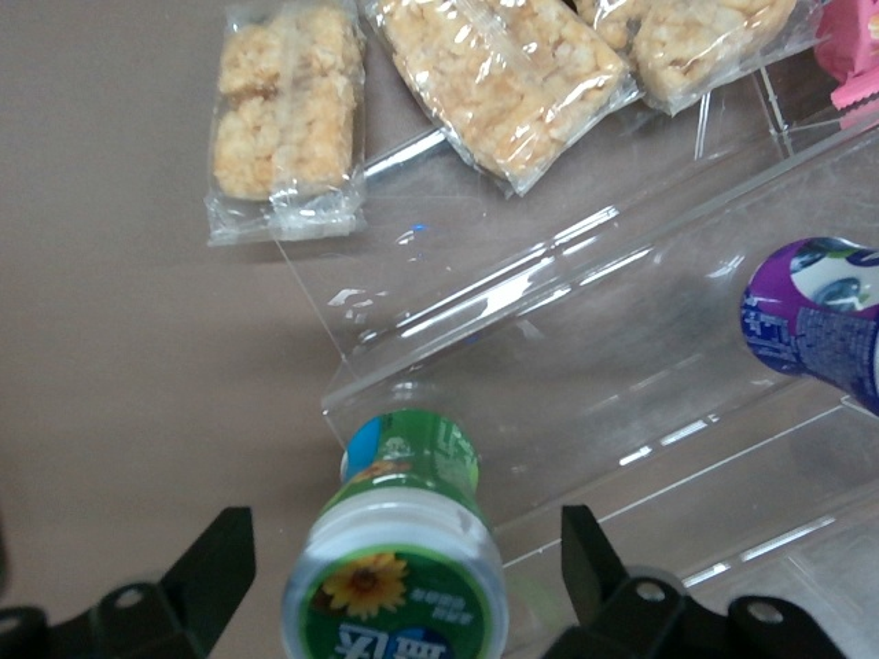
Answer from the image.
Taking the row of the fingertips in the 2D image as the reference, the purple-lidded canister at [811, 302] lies above it.
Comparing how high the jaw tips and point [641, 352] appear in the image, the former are lower.
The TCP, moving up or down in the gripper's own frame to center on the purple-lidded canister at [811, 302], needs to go 0.061 metres up.
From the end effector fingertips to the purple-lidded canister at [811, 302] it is 0.136 metres.
